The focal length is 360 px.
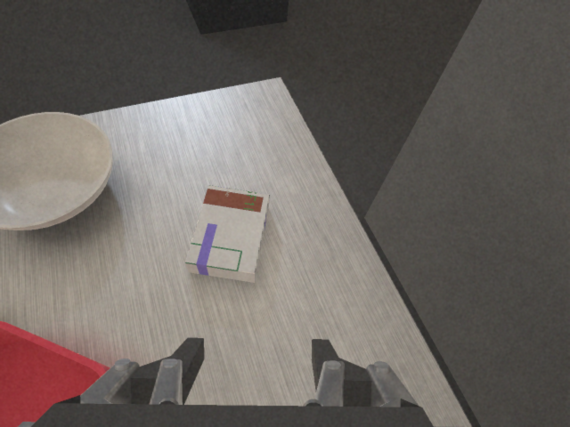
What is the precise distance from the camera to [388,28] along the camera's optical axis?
179.7 cm

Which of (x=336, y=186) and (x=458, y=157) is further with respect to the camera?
(x=458, y=157)

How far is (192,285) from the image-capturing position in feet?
1.25

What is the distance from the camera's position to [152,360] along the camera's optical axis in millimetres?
340

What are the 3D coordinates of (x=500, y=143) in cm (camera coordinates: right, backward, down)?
(38.3, -63.7, -12.4)

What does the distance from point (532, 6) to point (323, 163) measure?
0.39 metres

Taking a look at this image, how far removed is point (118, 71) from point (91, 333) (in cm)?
142.3

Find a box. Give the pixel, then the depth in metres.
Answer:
(229, 234), 0.383 metres

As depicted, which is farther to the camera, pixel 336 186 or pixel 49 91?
pixel 49 91

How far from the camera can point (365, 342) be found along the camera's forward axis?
1.194 ft

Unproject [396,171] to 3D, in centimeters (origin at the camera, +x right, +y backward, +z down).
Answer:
(29.9, -96.1, -11.3)

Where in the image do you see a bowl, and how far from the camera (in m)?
[50, 168], 0.435 m

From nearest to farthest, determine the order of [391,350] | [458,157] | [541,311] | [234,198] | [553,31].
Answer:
[391,350] < [234,198] < [553,31] < [541,311] < [458,157]

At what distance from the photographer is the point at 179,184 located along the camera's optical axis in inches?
17.44

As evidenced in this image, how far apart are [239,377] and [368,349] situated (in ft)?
0.43

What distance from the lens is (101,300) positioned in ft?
1.20

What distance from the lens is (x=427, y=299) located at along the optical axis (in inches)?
38.98

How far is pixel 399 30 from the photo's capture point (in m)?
1.79

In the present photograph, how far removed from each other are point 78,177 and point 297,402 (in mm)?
353
